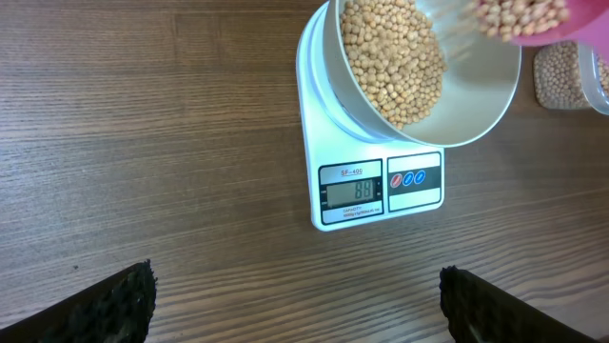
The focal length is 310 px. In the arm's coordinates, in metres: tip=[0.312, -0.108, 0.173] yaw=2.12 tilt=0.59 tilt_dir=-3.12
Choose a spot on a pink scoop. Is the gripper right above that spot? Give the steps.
Pink scoop: pixel (584, 29)
Spot straight below the gripper: (237, 219)
Error right in the picture ≈ 0.160 m
Error up in the picture ≈ 0.113 m
Picture right, in the arm's axes = (cos(yaw), sin(yaw)) = (cos(2.12), sin(2.12)) = (-0.522, 0.853)
Picture up, in the arm's axes = (-sin(yaw), cos(yaw)) = (-0.853, -0.522)
Move = error right · picture right + error up · picture up = 0.160 · (-0.522, 0.853) + 0.113 · (-0.853, -0.522) = (-0.180, 0.077) m
New position = tip + move = (0.312, -0.108) + (-0.180, 0.077) = (0.132, -0.031) m
Distance to move = √((-0.180)² + 0.077²) = 0.196 m
Lined up (within 0.02 m)? 0.196 ≥ 0.02, so no
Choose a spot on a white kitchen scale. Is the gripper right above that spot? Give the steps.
White kitchen scale: pixel (375, 172)
Spot straight below the gripper: (237, 219)
Error right in the picture ≈ 0.127 m
Error up in the picture ≈ 0.042 m
Picture right, in the arm's axes = (cos(yaw), sin(yaw)) = (cos(2.12), sin(2.12)) = (-0.522, 0.853)
Picture up, in the arm's axes = (-sin(yaw), cos(yaw)) = (-0.853, -0.522)
Move = error right · picture right + error up · picture up = 0.127 · (-0.522, 0.853) + 0.042 · (-0.853, -0.522) = (-0.102, 0.086) m
New position = tip + move = (0.312, -0.108) + (-0.102, 0.086) = (0.210, -0.022) m
Distance to move = √((-0.102)² + 0.086²) = 0.133 m
Lined up (within 0.02 m)? 0.133 ≥ 0.02, so no
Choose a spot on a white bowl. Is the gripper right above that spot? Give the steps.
White bowl: pixel (481, 76)
Spot straight below the gripper: (237, 219)
Error right in the picture ≈ 0.201 m
Error up in the picture ≈ 0.127 m
Picture right, in the arm's axes = (cos(yaw), sin(yaw)) = (cos(2.12), sin(2.12)) = (-0.522, 0.853)
Picture up, in the arm's axes = (-sin(yaw), cos(yaw)) = (-0.853, -0.522)
Move = error right · picture right + error up · picture up = 0.201 · (-0.522, 0.853) + 0.127 · (-0.853, -0.522) = (-0.213, 0.105) m
New position = tip + move = (0.312, -0.108) + (-0.213, 0.105) = (0.099, -0.003) m
Distance to move = √((-0.213)² + 0.105²) = 0.237 m
Lined up (within 0.02 m)? 0.237 ≥ 0.02, so no
